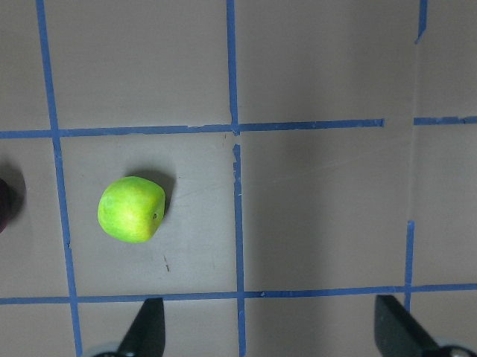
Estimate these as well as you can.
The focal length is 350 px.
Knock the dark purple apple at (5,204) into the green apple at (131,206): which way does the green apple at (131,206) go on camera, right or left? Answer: right
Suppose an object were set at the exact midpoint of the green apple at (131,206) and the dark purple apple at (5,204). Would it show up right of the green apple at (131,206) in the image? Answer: no
